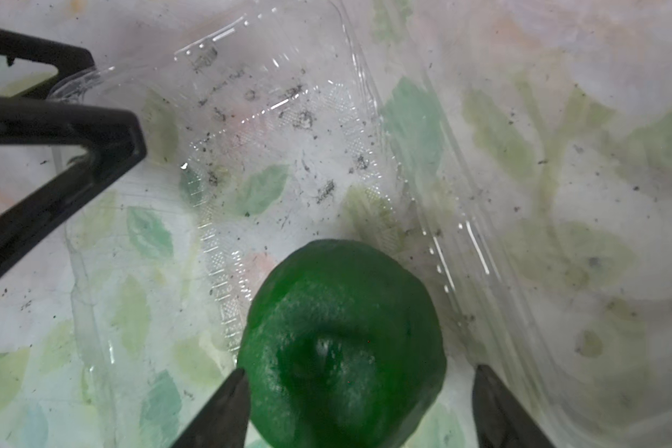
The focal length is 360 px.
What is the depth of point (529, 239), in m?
0.156
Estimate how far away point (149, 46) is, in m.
0.209
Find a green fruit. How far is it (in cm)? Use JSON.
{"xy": [341, 356], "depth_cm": 11.2}
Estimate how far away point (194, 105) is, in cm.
19.7
